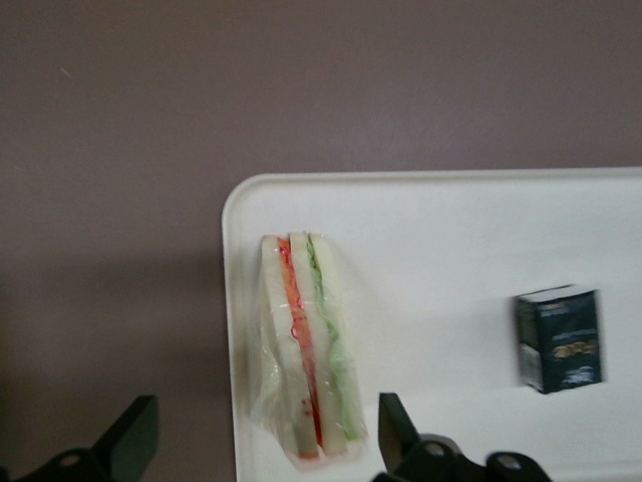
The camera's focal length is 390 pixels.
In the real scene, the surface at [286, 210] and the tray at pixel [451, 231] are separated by 129 mm, point to point.
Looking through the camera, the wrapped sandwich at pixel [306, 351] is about 230 mm away.
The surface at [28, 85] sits 275 mm from the camera.
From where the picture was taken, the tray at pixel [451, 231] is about 302 mm away.
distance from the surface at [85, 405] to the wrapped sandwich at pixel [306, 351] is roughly 197 mm
